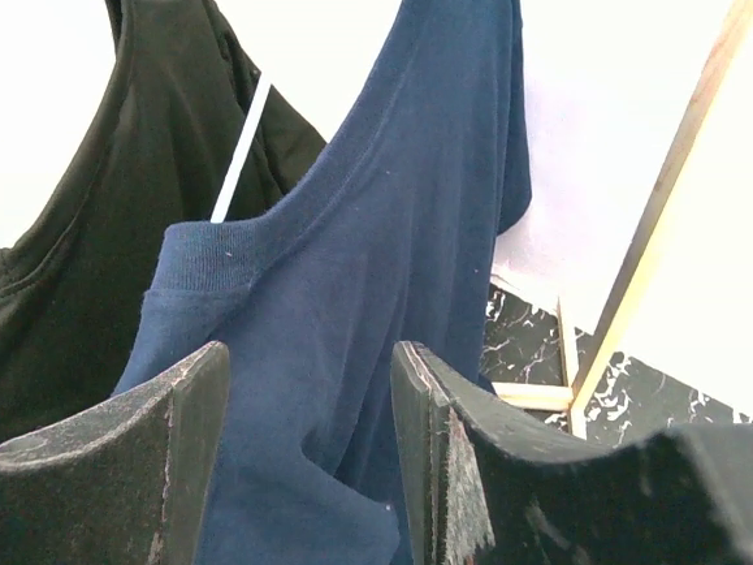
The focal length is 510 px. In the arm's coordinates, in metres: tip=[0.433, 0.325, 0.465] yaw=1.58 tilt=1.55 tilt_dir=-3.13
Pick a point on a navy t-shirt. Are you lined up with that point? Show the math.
Navy t-shirt: pixel (363, 275)
Where the gripper would land, going straight down: (394, 528)
Gap right in the picture ≈ 0.007 m (as if seen from straight overhead; perspective puts the point's pixel left of the landing spot)
Gap up in the picture ≈ 0.088 m
Picture right, in the arm's axes = (cos(yaw), sin(yaw)) = (cos(1.58), sin(1.58)) = (-0.009, 1.000)
Picture up, in the arm's axes = (-sin(yaw), cos(yaw)) = (-1.000, -0.009)
Move = gap right · picture right + gap up · picture up = 0.007 · (-0.009, 1.000) + 0.088 · (-1.000, -0.009) = (-0.088, 0.006) m
Goal = tip + move = (0.433, 0.325) + (-0.088, 0.006) = (0.345, 0.331) m
Length of the move = √((-0.088)² + 0.006²) = 0.088 m
Lined up (within 0.02 m)? 0.088 ≥ 0.02, so no
